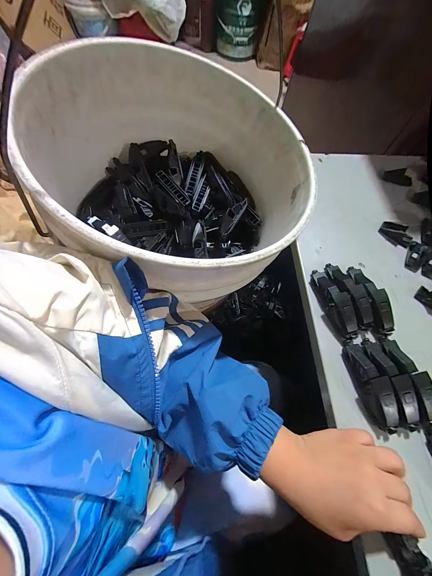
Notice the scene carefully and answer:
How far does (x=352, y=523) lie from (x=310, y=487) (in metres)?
0.029

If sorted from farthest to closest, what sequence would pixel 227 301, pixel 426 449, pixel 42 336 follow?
pixel 227 301 > pixel 426 449 > pixel 42 336

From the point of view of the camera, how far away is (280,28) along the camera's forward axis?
1.167m

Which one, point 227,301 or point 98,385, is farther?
point 227,301

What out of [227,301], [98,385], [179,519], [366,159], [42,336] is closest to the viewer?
[42,336]

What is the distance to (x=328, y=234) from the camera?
0.298m

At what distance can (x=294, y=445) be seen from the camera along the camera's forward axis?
0.597ft

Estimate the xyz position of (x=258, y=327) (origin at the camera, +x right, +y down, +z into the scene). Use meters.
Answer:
(0.118, 0.109, 0.638)

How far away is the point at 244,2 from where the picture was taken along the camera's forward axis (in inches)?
44.57

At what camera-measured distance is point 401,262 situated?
0.935 ft

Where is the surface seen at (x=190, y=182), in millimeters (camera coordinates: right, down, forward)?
(-41, -169, 366)

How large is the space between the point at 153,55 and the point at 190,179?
0.145m

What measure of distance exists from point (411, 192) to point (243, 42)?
5.252 ft

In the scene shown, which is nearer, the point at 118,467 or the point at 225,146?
the point at 118,467

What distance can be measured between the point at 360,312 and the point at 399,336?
47 millimetres

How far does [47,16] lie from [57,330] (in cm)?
231.8

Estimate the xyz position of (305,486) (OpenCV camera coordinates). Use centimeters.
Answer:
(6.4, 14.2, 16.4)

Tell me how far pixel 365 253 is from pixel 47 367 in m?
0.338

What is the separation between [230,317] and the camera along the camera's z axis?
0.649 meters

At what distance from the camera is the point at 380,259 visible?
28.7 centimetres

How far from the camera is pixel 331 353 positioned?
0.239 meters

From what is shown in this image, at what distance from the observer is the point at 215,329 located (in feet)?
0.796

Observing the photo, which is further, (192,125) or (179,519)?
(192,125)
